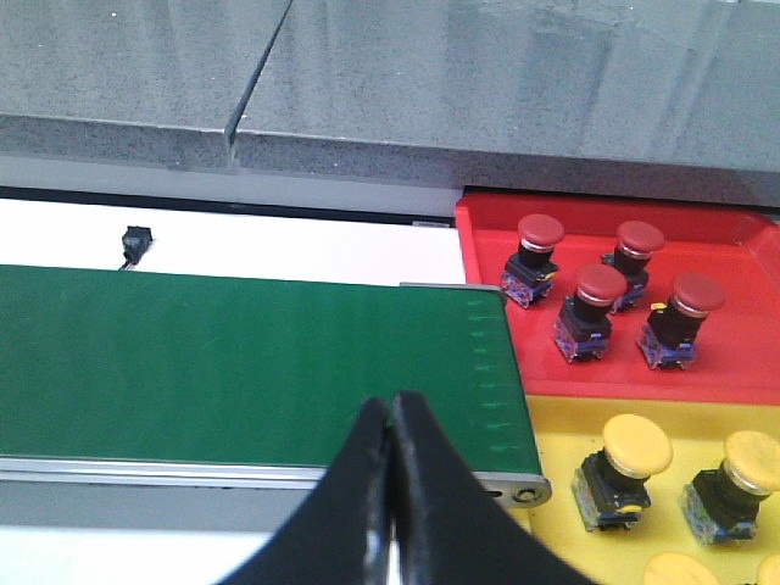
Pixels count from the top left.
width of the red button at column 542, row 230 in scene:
3.6 cm
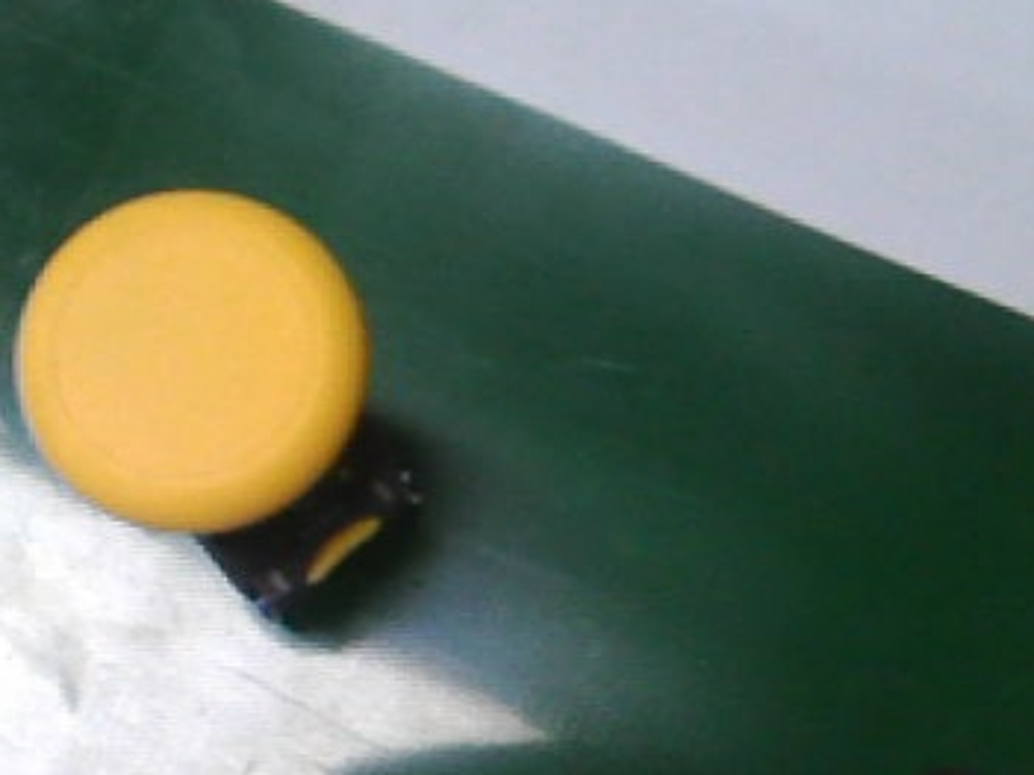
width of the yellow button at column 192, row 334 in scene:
3.8 cm
